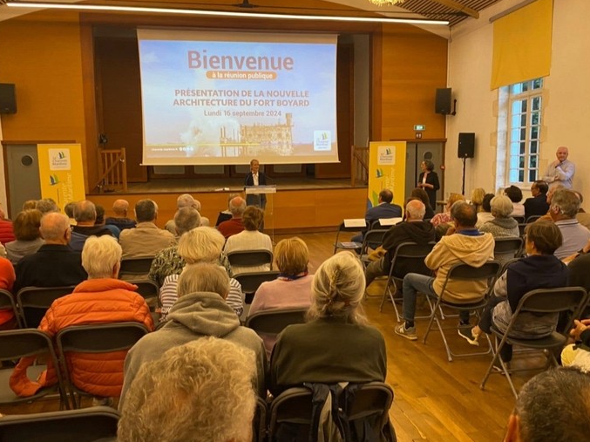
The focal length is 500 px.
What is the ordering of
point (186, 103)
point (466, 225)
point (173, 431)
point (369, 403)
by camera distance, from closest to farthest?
point (173, 431), point (369, 403), point (466, 225), point (186, 103)

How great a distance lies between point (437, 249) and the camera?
395cm

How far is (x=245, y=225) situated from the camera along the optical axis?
4415 millimetres

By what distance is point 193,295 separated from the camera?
78.3 inches

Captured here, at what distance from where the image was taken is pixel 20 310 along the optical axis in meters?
3.11

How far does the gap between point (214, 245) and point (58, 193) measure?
7272mm

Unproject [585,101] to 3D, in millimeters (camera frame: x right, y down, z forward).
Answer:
(4373, -1799, 7437)

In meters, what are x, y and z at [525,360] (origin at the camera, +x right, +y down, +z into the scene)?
(1.79, 1.08, 3.82)

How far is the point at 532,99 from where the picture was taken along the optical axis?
904 cm

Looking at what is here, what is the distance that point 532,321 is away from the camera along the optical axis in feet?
10.5

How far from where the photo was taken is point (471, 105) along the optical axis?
34.9 ft

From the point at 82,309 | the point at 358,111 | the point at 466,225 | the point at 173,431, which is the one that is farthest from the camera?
the point at 358,111

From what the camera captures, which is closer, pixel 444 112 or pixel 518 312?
pixel 518 312

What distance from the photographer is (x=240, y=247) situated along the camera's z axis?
14.1ft

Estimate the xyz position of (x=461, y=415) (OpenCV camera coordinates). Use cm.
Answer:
(102, 119, 302)

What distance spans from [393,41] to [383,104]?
139 cm

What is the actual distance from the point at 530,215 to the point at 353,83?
887 centimetres

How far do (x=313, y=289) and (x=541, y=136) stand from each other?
7.80 meters

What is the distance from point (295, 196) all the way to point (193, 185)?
3656 mm

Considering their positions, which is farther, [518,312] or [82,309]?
[518,312]

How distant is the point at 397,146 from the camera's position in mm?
10075

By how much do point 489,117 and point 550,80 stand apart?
1887 mm

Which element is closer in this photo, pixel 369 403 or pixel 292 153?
pixel 369 403
